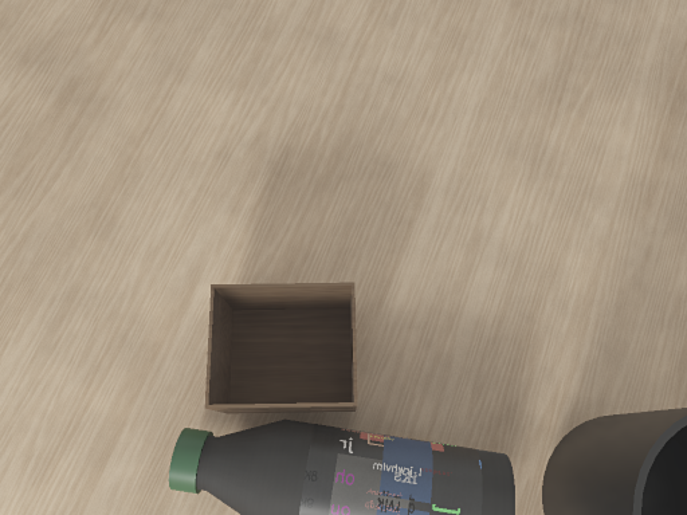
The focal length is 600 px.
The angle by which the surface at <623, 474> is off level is 90°.
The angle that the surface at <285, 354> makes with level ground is 0°.
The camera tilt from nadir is 17°.
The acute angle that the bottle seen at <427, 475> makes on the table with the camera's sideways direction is 9°.
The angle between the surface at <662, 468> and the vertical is 90°.
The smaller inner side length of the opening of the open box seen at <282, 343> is 2 inches.
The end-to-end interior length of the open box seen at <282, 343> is 3 inches.
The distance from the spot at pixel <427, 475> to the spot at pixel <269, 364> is 4 inches.
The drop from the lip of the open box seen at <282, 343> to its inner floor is 2 inches.
